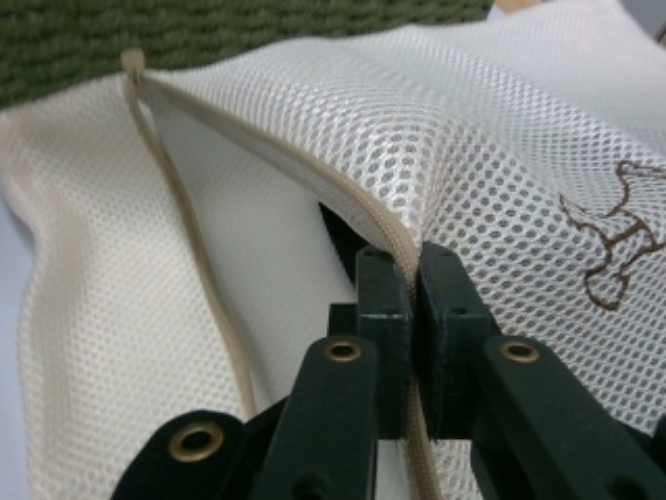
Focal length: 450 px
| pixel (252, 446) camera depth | 6.2 cm |
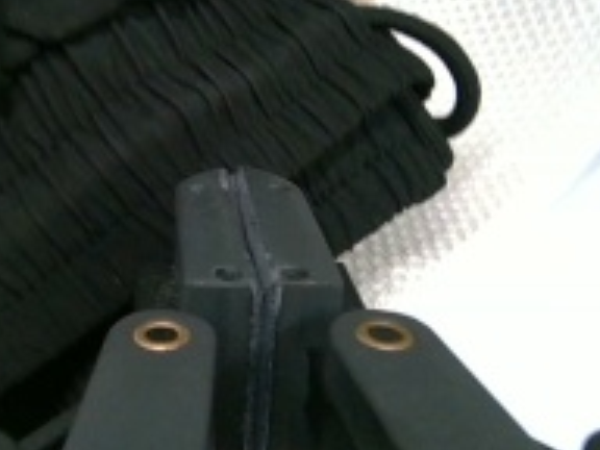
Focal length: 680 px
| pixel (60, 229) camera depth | 9.8 cm |
